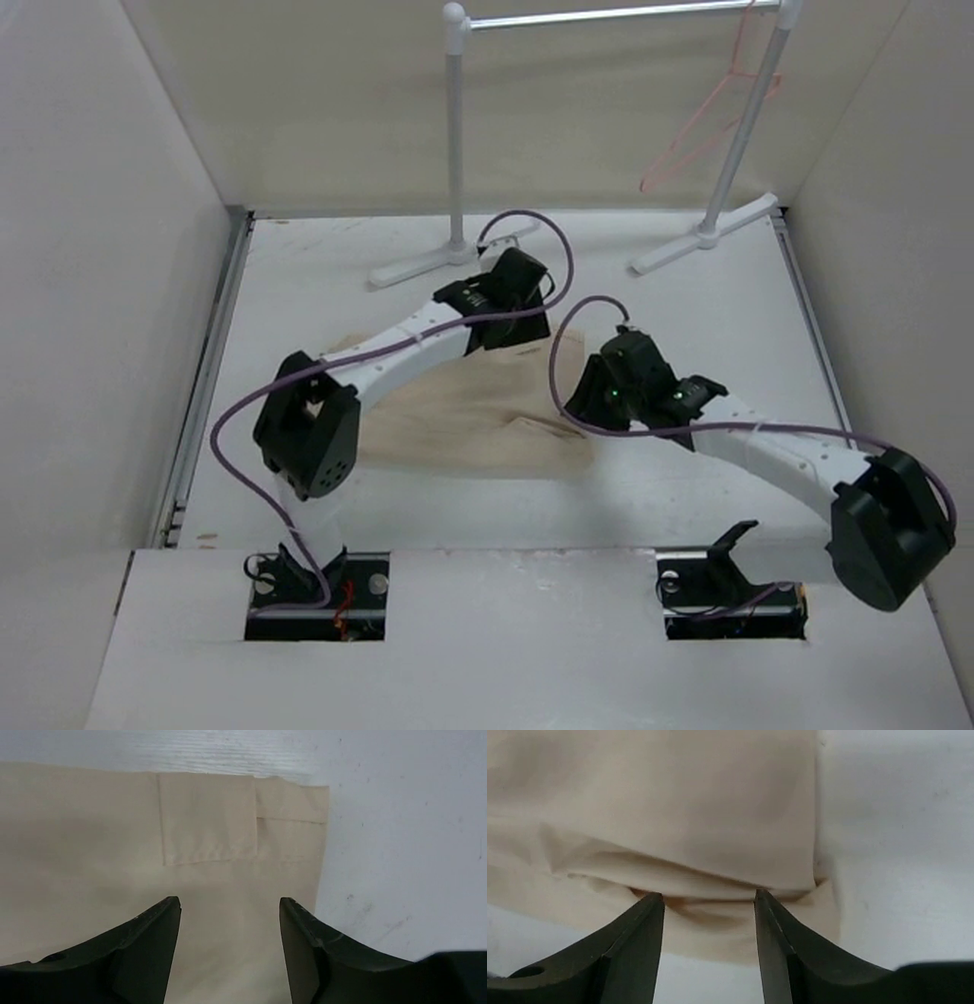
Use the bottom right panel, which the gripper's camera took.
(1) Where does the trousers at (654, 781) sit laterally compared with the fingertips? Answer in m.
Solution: 0.033 m to the left
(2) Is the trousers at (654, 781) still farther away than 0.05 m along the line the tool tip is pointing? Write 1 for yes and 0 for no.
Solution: 1
